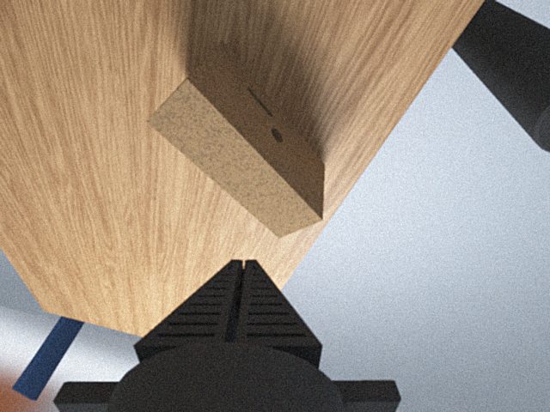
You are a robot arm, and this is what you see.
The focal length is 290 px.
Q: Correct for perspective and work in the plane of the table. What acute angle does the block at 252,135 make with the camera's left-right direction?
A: 50 degrees
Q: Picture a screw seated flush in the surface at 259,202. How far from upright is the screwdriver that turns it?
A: 0 degrees
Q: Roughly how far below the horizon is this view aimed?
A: 44 degrees
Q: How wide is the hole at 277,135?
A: 2 cm
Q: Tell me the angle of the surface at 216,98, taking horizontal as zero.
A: 90 degrees
